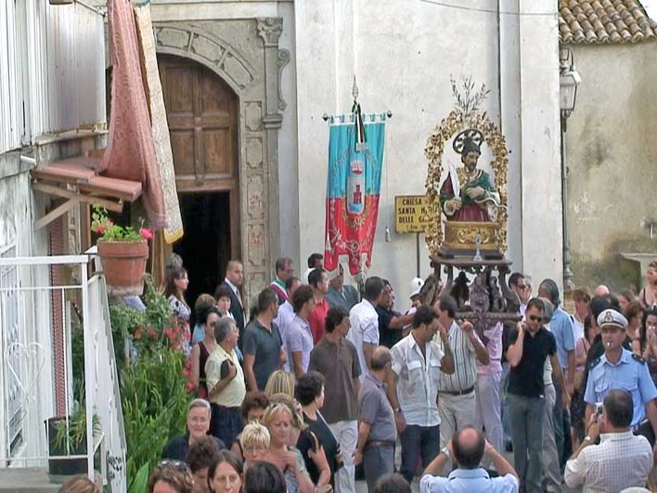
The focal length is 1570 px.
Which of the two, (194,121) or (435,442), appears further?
(194,121)

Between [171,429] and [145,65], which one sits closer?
[171,429]

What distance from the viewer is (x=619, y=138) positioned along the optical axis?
77.5 feet

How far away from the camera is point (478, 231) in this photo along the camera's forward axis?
16062mm

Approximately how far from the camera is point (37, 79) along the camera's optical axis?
12705mm

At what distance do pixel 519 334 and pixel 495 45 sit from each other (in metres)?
7.48

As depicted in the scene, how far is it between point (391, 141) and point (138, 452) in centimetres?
931

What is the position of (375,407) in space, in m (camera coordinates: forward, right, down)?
(11.78, 0.35, 1.20)

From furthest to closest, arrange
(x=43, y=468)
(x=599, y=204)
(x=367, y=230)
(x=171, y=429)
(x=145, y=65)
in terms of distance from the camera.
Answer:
(x=599, y=204) > (x=367, y=230) > (x=145, y=65) > (x=171, y=429) > (x=43, y=468)

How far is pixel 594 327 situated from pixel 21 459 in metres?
6.57

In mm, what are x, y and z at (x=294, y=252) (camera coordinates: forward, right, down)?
(19485, -420, 81)

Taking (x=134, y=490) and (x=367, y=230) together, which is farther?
(x=367, y=230)

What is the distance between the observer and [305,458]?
9.73m

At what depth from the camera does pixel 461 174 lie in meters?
16.2

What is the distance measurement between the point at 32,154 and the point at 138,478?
3115 millimetres

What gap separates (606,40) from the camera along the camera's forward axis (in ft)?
76.2

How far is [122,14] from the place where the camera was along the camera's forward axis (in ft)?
43.3

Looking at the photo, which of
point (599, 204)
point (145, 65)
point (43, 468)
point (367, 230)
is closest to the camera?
point (43, 468)

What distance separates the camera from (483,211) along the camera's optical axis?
16140mm

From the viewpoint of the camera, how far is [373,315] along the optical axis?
13961 mm

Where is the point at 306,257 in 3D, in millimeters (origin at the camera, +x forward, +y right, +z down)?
(19281, -268, 137)

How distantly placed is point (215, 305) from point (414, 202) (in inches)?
254

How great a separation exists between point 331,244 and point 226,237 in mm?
1902
